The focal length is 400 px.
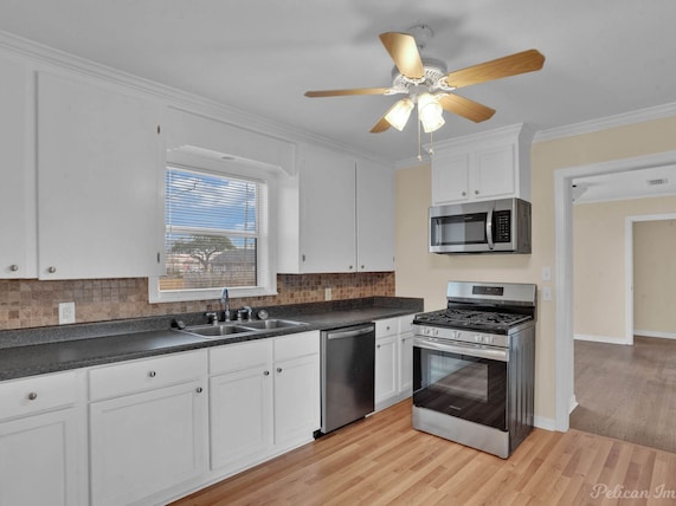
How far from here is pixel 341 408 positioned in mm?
3174

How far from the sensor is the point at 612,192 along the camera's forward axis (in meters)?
6.11

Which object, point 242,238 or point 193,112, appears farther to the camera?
point 242,238

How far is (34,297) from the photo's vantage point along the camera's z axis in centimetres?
228

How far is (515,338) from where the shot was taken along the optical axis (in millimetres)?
2912

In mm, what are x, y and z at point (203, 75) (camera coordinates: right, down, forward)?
(-781, -1033, 2345)

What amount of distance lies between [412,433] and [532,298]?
4.83 ft

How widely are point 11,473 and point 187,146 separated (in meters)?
1.94

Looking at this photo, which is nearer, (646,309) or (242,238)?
(242,238)

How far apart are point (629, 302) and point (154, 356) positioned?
7.14 meters

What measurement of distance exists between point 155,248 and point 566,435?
332cm

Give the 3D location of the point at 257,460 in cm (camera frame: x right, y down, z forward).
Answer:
(-53, 137, 265)

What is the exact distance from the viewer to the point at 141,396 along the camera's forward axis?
211 centimetres

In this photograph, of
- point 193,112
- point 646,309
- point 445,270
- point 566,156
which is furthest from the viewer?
point 646,309

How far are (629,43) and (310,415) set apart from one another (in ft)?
9.70

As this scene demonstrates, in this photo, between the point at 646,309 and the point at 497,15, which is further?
the point at 646,309

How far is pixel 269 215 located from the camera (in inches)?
137

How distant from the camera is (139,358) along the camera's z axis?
6.90 feet

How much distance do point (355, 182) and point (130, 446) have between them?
2761 millimetres

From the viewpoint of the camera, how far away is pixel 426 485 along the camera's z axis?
8.11ft

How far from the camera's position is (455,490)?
7.94 feet

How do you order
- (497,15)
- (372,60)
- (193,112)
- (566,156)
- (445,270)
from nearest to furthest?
(497,15) < (372,60) < (193,112) < (566,156) < (445,270)

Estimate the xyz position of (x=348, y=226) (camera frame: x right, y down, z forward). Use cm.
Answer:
(10, -25, 381)
